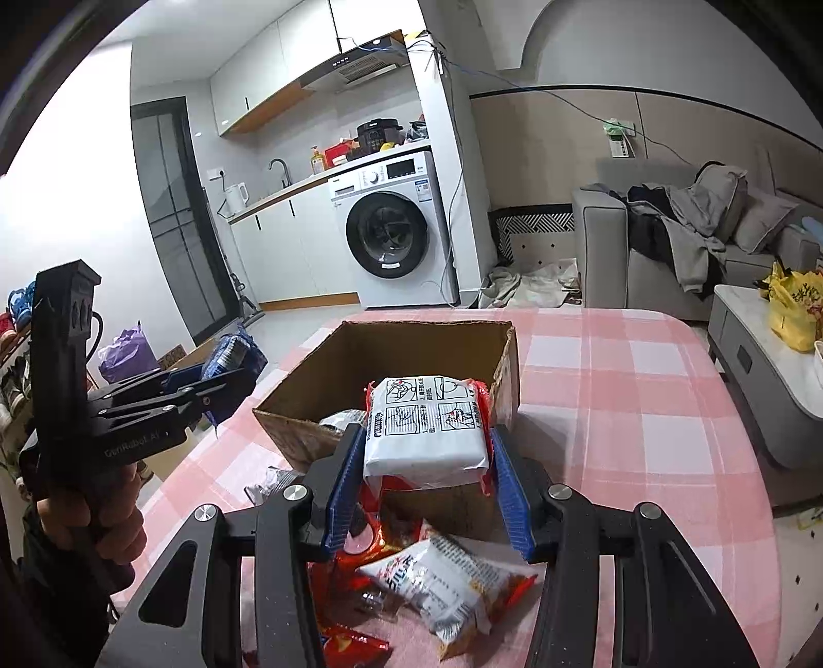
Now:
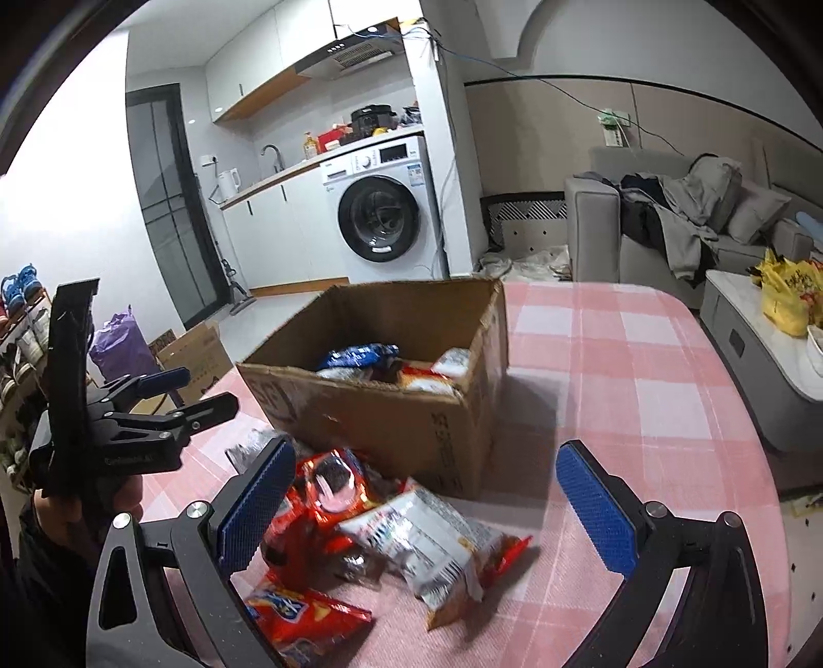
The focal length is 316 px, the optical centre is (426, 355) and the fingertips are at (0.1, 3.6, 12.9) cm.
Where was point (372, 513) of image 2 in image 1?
[390, 559]
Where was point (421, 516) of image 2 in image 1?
[435, 562]
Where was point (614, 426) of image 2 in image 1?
[620, 464]
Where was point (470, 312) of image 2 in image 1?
[482, 354]
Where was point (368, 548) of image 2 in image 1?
[386, 588]
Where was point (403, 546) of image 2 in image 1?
[419, 590]
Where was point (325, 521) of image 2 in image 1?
[345, 562]
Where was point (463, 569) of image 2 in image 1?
[473, 608]
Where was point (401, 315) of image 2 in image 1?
[415, 357]
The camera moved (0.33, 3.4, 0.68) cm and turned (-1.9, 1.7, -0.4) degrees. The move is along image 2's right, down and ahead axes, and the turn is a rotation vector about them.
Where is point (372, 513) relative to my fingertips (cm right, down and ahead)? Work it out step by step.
Match in image 1: (390, 559)
Lens distortion: too large to triangulate
Depth ≈ 18.5 cm
Right of the camera ≈ -3.5 cm
Down from the camera ≈ 10.3 cm
From the fingertips = (right, down, depth) - fingertips = (-3.5, 10.3, 18.5) - (0.1, 3.6, 12.9) = (-3.6, 6.7, 5.6) cm
Would closing now pinch that exact spot? no
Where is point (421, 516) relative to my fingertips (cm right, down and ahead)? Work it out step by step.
Match in image 1: (435, 562)
Lens distortion: too large to triangulate
Depth ≈ 17.6 cm
Right of the camera ≈ -0.3 cm
Down from the camera ≈ 9.9 cm
From the fingertips = (right, down, depth) - fingertips = (-0.3, 9.9, 17.6) - (0.1, 3.6, 12.9) = (-0.4, 6.3, 4.7) cm
Would closing now pinch that exact spot? no
